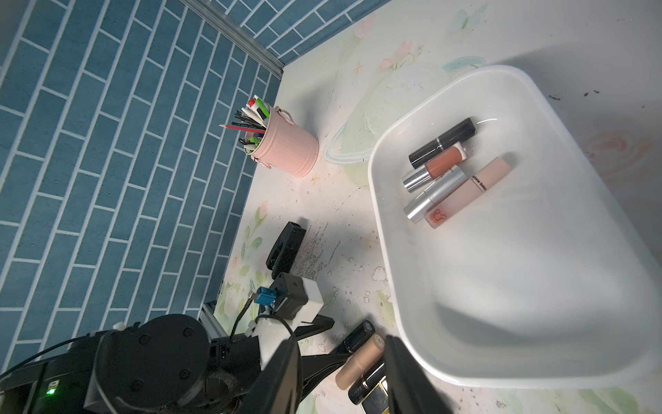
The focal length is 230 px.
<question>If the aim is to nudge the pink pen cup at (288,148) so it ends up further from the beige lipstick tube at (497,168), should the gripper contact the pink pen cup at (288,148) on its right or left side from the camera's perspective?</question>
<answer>Right.</answer>
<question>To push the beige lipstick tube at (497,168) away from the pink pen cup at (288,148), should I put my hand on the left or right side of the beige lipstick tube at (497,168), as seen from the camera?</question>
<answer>Left.</answer>
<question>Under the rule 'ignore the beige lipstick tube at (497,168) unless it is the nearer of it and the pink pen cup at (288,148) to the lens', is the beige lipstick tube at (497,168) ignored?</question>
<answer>No.</answer>
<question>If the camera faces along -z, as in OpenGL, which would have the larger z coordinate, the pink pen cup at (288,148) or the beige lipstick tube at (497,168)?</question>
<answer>The beige lipstick tube.</answer>
